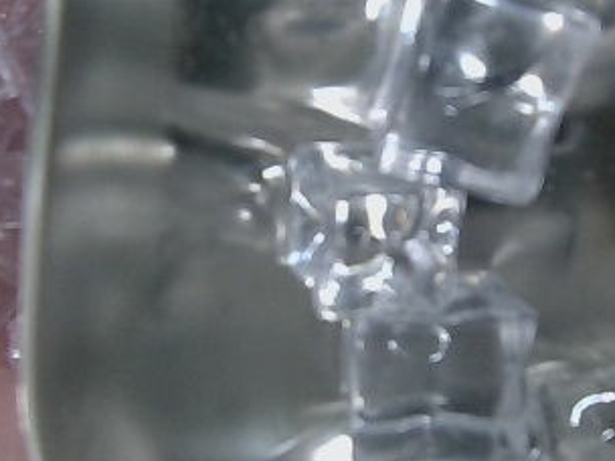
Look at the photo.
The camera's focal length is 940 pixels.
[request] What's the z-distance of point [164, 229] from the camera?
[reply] about 19.2 cm
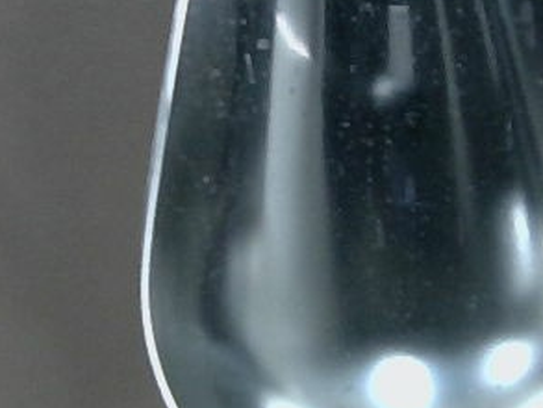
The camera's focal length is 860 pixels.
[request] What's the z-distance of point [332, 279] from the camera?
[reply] about 17.9 cm
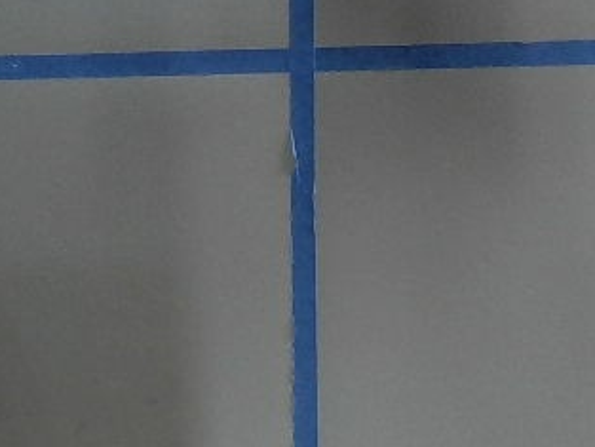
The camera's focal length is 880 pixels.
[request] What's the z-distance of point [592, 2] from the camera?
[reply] about 36.3 cm
